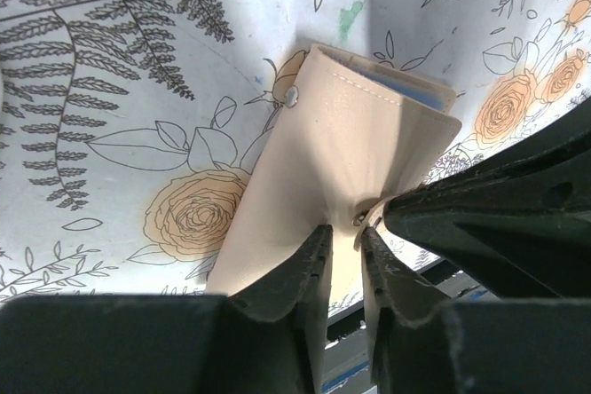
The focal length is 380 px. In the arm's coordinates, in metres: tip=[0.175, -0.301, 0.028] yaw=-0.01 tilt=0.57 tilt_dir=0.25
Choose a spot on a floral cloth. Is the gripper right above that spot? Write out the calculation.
Floral cloth: at (151, 54)
Spot straight below the gripper: (322, 204)
Offset right in the picture: about -0.044 m
Offset up in the picture: about 0.076 m
Picture right, in the arm's axes = (cos(yaw), sin(yaw)) = (cos(-0.01), sin(-0.01)) = (1.000, -0.010)
Picture up, in the arm's axes = (-sin(yaw), cos(yaw)) = (0.010, 1.000)
Move = offset right * picture right + offset up * picture up = -0.044 * (1.000, -0.010) + 0.076 * (0.010, 1.000) = (-0.043, 0.076) m
Target = tip + move = (0.175, -0.301) + (-0.043, 0.076) = (0.132, -0.225) m
Length of the move = sqrt((-0.043)^2 + 0.076^2) = 0.087 m
Lined up (within 0.02 m)? 0.087 >= 0.02, so no
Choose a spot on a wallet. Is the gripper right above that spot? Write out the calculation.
Wallet: at (366, 131)
Spot straight below the gripper: (322, 204)
Offset right in the picture: about 0.010 m
Offset up in the picture: about 0.042 m
Picture right, in the arm's axes = (cos(yaw), sin(yaw)) = (cos(-0.01), sin(-0.01)) = (1.000, -0.010)
Picture up, in the arm's axes = (-sin(yaw), cos(yaw)) = (0.010, 1.000)
Move = offset right * picture right + offset up * picture up = 0.010 * (1.000, -0.010) + 0.042 * (0.010, 1.000) = (0.010, 0.042) m
Target = tip + move = (0.175, -0.301) + (0.010, 0.042) = (0.185, -0.259) m
Length of the move = sqrt(0.010^2 + 0.042^2) = 0.043 m
Lined up (within 0.02 m)? 0.043 >= 0.02, so no
